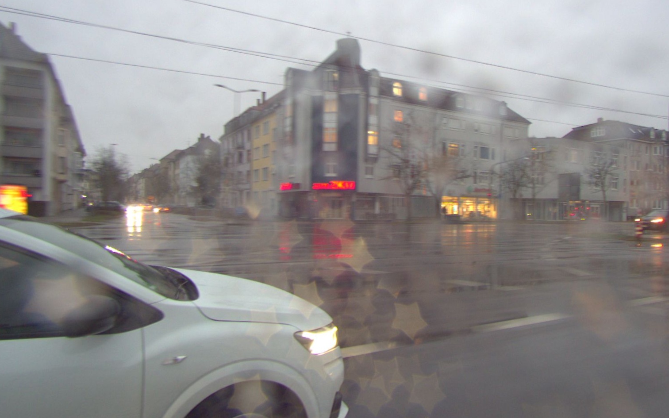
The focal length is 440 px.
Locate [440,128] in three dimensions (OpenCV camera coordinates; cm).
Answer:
(1363, -988, 5544)

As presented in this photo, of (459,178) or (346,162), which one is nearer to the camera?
(346,162)

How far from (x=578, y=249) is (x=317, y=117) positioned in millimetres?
30542

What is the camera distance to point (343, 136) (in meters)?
47.1

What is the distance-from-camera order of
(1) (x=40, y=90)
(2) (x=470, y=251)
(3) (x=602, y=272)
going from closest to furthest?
1. (2) (x=470, y=251)
2. (3) (x=602, y=272)
3. (1) (x=40, y=90)

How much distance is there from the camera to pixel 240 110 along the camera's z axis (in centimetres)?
3122

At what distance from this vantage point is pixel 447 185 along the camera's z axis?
5581 cm

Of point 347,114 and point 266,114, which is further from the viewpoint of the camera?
point 266,114

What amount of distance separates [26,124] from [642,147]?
86013 millimetres

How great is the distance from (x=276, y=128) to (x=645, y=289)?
52587 millimetres

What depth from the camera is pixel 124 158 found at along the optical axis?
55694 mm

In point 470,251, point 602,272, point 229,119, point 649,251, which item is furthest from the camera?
point 229,119

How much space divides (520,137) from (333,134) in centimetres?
2864

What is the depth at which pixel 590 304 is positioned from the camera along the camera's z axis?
78.6 feet

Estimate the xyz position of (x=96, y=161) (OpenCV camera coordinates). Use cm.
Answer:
(-2657, -517, 4951)

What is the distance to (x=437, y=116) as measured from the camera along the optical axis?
55.2 metres

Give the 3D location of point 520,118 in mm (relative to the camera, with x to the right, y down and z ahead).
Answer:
(26911, -12642, 62078)

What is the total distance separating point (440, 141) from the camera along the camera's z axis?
55.7m

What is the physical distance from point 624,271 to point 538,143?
3924 centimetres

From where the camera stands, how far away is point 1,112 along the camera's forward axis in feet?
131

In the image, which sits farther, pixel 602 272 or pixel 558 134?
pixel 558 134

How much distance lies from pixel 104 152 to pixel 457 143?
45.1 m

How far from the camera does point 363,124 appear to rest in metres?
48.7
